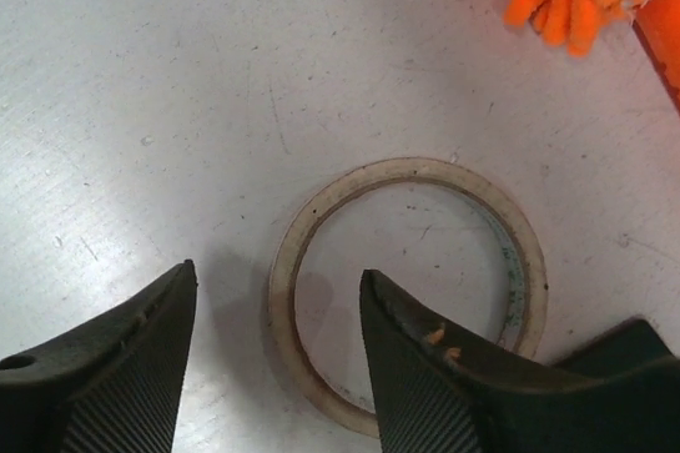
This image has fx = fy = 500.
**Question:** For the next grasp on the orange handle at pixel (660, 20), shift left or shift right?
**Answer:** right

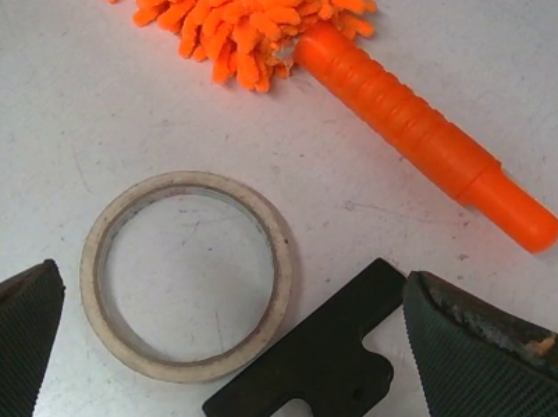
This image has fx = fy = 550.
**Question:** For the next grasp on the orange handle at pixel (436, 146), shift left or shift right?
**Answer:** right

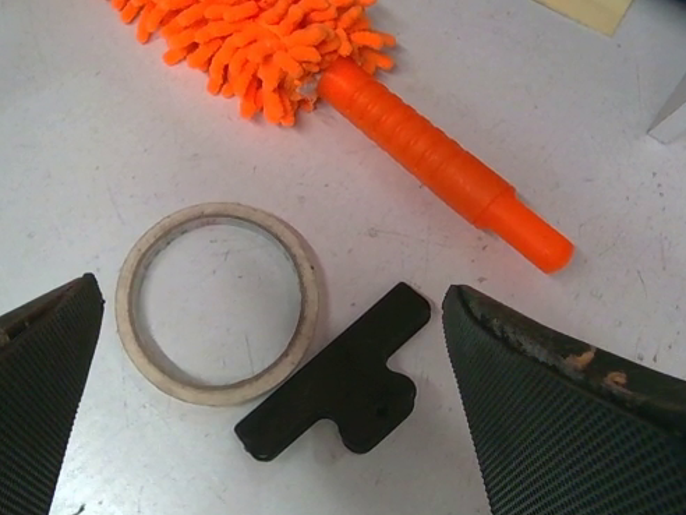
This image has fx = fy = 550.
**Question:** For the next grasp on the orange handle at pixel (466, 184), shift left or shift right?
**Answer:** right

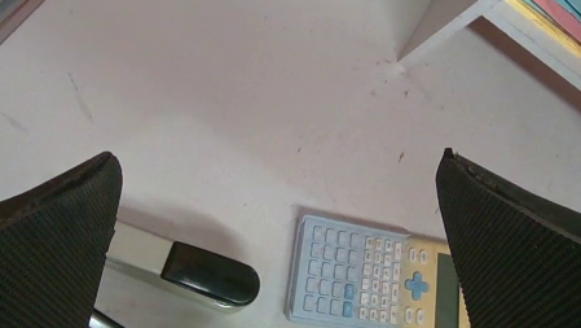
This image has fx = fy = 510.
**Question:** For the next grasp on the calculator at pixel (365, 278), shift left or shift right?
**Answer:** right

